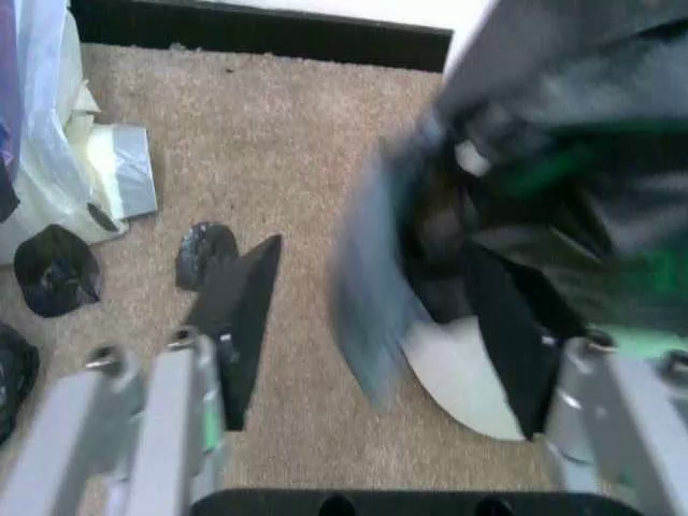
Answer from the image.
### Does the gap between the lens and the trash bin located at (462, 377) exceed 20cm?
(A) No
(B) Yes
B

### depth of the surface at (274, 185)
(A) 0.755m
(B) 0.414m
B

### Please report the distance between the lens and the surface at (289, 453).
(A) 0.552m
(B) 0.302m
B

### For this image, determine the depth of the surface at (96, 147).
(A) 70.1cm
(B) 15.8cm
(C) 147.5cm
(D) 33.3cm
D

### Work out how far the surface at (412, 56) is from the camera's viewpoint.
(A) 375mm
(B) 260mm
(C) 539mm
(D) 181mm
C

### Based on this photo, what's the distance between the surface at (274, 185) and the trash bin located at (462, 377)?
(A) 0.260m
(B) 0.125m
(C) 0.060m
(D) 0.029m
A

